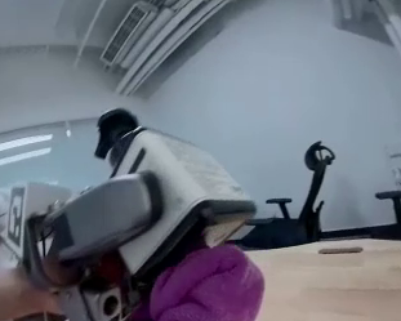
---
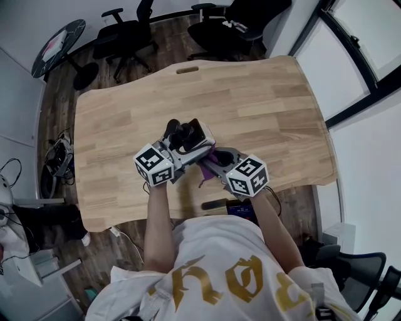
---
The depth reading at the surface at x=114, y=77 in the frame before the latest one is 290 centimetres.
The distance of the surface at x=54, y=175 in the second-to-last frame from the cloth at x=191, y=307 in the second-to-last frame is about 244 centimetres.
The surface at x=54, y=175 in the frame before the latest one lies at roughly 189 centimetres from the camera.
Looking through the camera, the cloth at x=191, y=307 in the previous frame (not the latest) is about 8 centimetres away.
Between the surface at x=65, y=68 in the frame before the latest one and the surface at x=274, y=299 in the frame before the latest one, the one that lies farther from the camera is the surface at x=65, y=68 in the frame before the latest one.
